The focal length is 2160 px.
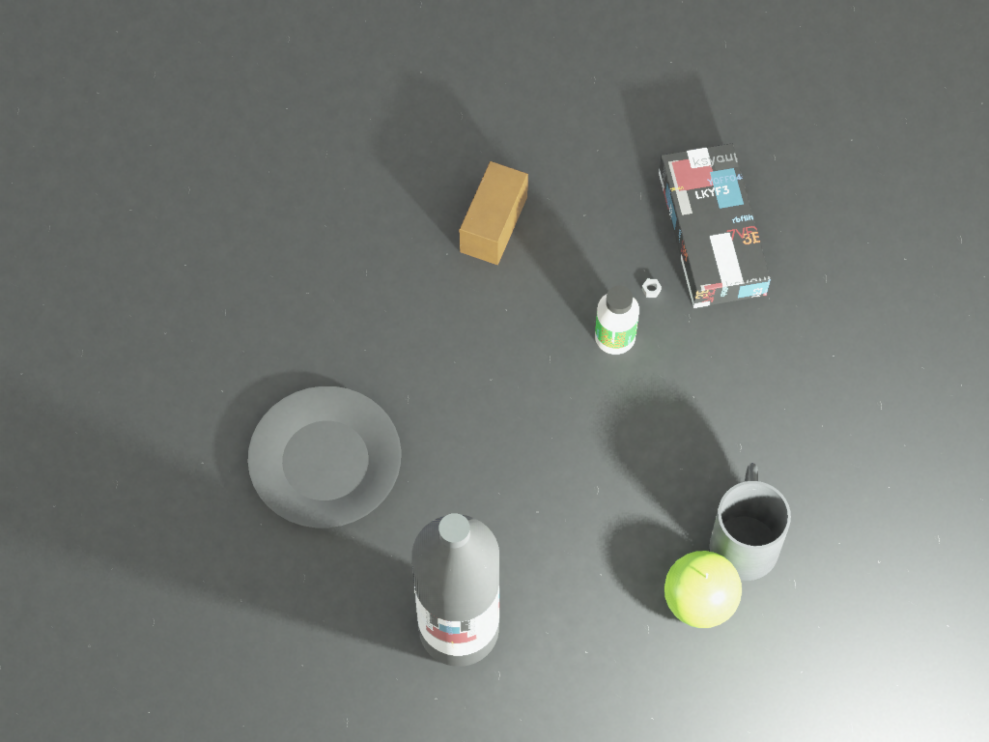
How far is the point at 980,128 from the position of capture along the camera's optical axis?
2.635 m

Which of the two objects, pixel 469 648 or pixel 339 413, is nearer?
pixel 469 648

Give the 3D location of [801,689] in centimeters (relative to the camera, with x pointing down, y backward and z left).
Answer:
(34.5, -234.1, -33.2)

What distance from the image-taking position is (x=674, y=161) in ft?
8.414

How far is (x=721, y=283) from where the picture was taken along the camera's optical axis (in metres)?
2.497

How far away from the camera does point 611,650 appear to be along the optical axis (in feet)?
7.738

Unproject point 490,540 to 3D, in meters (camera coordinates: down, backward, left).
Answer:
(0.169, -2.149, 0.004)

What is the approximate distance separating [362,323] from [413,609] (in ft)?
1.168

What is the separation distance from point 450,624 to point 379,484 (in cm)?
26.0

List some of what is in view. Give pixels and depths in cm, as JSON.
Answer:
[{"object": "bottle", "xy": [457, 588], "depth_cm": 213.3}, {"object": "plate", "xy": [324, 457], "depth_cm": 244.9}]

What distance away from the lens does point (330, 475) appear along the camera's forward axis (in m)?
2.440

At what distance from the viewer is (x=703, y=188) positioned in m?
2.549

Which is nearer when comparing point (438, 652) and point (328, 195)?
point (438, 652)

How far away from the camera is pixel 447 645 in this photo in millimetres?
2288

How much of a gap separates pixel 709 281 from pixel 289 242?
50.0 cm

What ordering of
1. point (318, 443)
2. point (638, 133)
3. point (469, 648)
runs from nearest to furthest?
point (469, 648) → point (318, 443) → point (638, 133)

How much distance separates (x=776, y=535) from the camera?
2402 millimetres

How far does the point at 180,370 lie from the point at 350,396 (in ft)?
0.667
